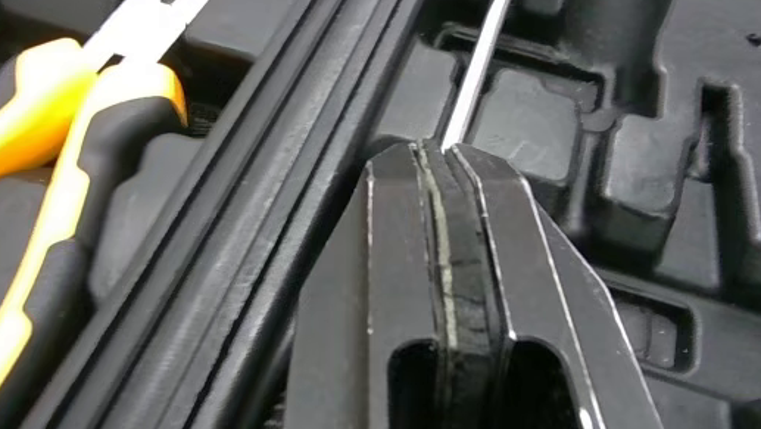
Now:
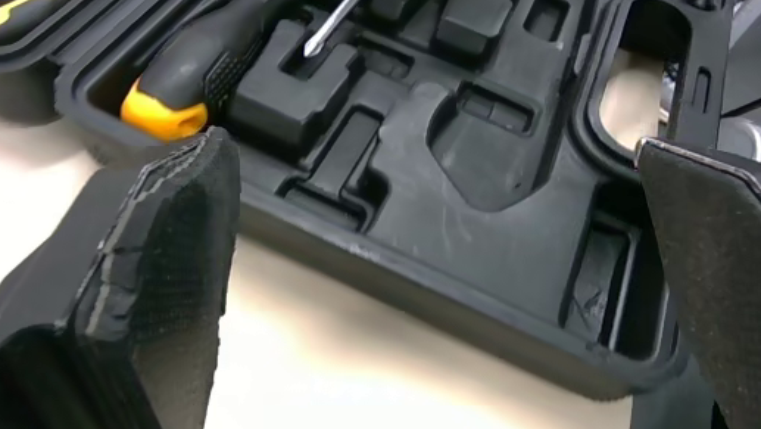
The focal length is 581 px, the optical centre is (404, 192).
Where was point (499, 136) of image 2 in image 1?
out of view
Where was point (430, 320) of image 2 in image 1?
out of view
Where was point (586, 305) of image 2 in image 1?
out of view
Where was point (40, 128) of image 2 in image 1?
out of view
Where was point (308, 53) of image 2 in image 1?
hidden
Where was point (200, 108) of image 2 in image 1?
out of view
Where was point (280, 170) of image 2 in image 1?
out of view
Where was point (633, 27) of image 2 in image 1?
out of view
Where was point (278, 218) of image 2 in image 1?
out of view
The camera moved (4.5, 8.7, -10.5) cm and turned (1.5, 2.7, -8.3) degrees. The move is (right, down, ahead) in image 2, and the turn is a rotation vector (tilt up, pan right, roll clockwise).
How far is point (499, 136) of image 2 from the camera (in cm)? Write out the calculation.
Match in image 1: out of view, so can't triangulate
Depth by eye ≈ 19.8 cm
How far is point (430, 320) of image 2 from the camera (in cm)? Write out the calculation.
Match in image 1: out of view, so can't triangulate
Depth by eye ≈ 15.8 cm
